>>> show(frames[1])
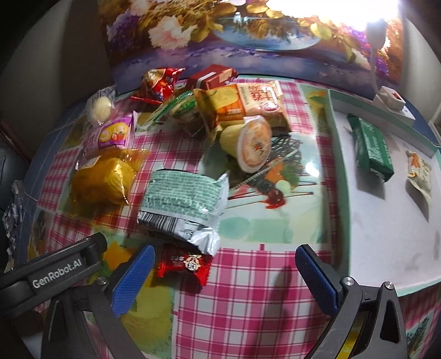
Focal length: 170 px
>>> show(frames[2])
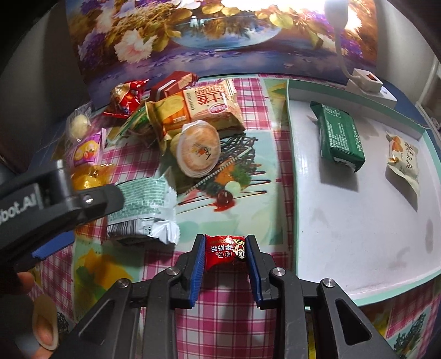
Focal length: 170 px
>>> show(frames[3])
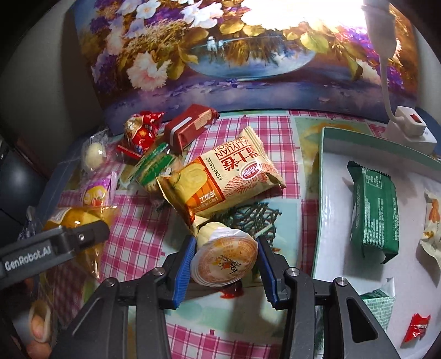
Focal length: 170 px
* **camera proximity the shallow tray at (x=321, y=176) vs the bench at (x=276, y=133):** The shallow tray
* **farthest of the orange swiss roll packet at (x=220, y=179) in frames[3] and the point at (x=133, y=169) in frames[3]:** The point at (x=133, y=169) in frames[3]
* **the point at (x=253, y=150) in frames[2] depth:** 16.5 cm
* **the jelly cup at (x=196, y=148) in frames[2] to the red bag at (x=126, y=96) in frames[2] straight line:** 19.2 cm
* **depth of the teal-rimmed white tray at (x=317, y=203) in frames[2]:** 13.1 cm
